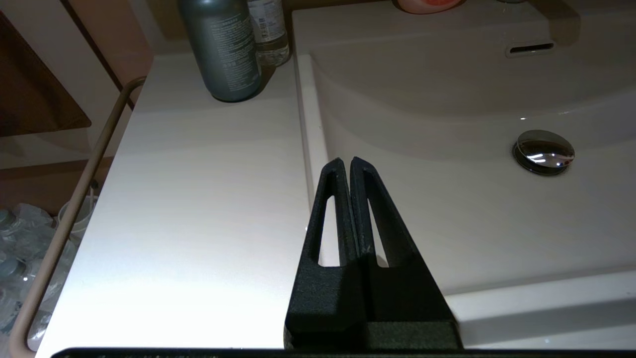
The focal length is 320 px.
<question>For pixel (70, 34) and pixel (456, 201), which is farther from the camera?</question>
<answer>Pixel (70, 34)</answer>
<question>Pixel (201, 276) — depth? A rough figure will do. Don't use digits.</question>
<answer>Eleven inches</answer>
<question>In this picture, how far from the camera is pixel (480, 160)? A rough figure will do. Don't use digits.</question>
<answer>Seventeen inches</answer>
<question>how far apart pixel (21, 153) and pixel (456, 201)
A rough figure will do. Don't use digits.</question>
<answer>Thirty-two inches</answer>
<question>Who is nearer to the camera, pixel (496, 128) or pixel (21, 153)?</question>
<answer>Pixel (496, 128)</answer>
<question>How far does the camera sit from pixel (271, 113)? A rough figure will do. Don't use digits.</question>
<answer>Sixteen inches</answer>
<question>Estimate the real-world distance between pixel (271, 113) and pixel (496, 128). A rough figure will do. Don't use digits.</question>
<answer>Thirteen inches</answer>
